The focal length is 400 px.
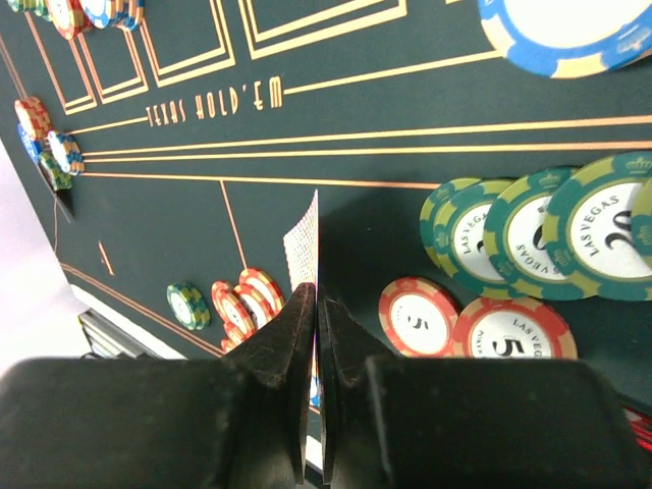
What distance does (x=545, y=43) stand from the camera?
8.1 centimetres

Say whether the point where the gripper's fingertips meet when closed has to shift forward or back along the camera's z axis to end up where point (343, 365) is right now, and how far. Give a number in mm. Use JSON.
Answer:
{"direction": "back", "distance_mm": 74}

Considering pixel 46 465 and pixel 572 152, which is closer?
pixel 46 465

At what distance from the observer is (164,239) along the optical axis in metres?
0.322

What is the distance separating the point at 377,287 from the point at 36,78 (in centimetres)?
39.8

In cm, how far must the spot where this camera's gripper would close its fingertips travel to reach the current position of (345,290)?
4.9

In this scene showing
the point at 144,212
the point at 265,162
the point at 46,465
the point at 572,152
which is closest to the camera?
the point at 46,465

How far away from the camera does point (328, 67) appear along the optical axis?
15.1 centimetres

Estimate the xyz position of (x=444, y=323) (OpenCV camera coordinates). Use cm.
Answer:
(4.7, 3.1, 15.7)

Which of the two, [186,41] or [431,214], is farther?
[186,41]

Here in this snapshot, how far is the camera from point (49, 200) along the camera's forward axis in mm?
537

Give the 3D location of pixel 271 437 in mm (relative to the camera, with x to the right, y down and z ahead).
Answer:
(-7, 27, 54)

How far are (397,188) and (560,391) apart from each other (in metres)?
0.124

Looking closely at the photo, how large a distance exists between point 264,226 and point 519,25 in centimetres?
16.1

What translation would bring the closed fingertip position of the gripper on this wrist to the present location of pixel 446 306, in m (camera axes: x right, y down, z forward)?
(0.050, 0.005, 0.004)

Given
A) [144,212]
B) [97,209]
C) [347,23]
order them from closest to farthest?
[347,23], [144,212], [97,209]

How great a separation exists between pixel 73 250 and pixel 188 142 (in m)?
0.423

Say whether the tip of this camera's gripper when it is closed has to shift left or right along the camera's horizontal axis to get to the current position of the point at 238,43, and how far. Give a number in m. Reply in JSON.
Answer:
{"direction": "left", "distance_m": 0.035}

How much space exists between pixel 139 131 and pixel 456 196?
236 mm

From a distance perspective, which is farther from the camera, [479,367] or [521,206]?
[521,206]

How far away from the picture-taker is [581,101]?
10.3 centimetres

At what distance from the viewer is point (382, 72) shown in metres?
0.137

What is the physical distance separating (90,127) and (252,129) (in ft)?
0.717

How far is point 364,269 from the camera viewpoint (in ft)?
0.596

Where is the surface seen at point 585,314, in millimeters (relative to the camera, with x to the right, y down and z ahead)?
(81, 22, 123)

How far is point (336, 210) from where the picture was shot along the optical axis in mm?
178

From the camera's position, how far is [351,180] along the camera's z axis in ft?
0.543
